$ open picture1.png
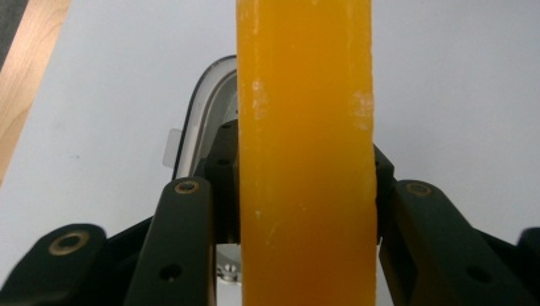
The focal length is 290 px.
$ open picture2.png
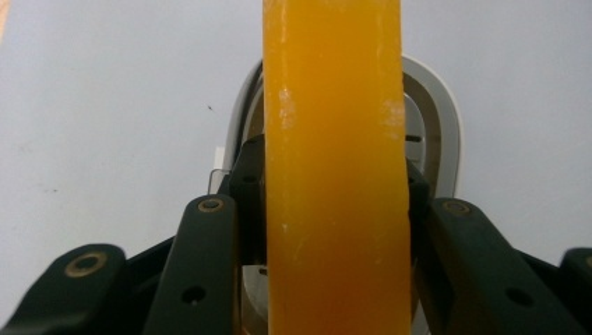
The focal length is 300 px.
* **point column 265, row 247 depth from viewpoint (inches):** 3.4
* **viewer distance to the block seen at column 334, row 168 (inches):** 2.9
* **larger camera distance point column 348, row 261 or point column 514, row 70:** point column 514, row 70
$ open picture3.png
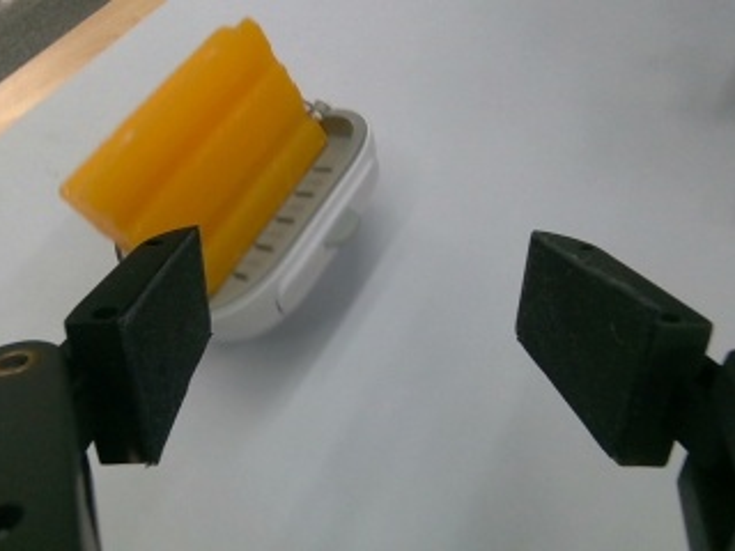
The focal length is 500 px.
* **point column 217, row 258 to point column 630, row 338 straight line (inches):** 6.2
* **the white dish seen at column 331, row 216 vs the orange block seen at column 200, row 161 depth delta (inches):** 1.2
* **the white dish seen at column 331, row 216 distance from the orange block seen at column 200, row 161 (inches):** 2.4
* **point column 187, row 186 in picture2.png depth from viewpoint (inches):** 6.6
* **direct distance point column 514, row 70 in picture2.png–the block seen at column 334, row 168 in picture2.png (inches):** 5.6
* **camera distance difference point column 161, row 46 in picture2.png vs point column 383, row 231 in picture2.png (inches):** 3.9
